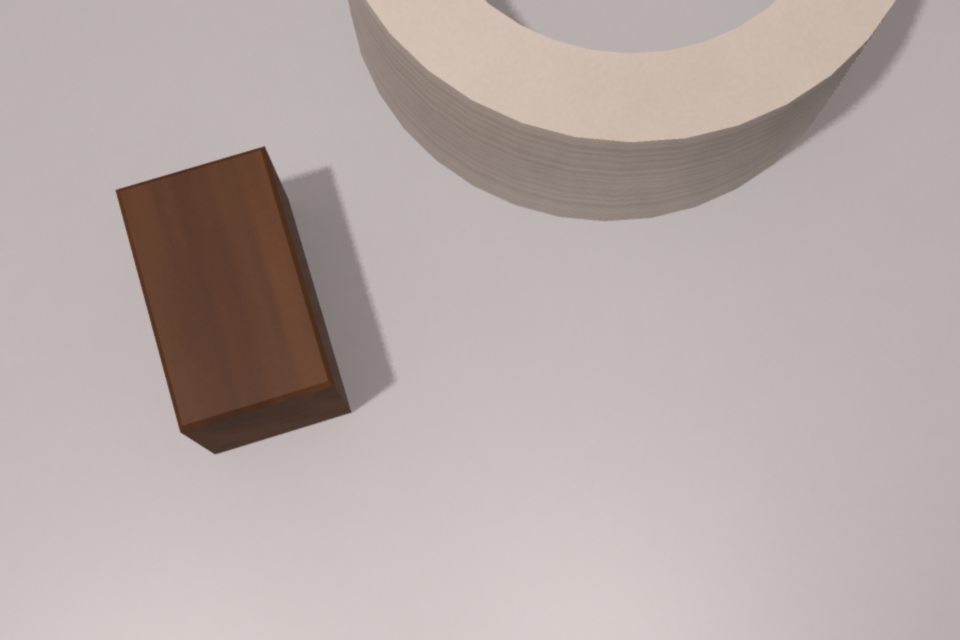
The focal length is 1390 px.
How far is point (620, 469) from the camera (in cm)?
27.3
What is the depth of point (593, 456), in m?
0.274
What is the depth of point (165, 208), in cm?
24.9
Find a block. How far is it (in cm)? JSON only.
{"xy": [232, 302], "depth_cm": 24.5}
